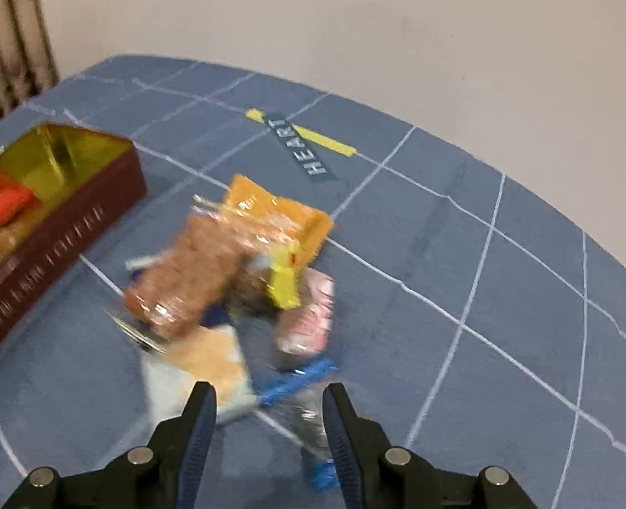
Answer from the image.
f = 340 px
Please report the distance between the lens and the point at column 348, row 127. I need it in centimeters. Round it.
About 37 cm
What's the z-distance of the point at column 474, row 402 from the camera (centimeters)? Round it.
About 18 cm
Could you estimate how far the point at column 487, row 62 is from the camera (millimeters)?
About 301 mm
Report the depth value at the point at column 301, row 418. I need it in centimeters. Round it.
About 16 cm
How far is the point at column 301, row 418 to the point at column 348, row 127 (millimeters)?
About 316 mm
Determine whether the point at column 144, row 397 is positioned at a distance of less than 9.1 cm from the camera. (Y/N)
N
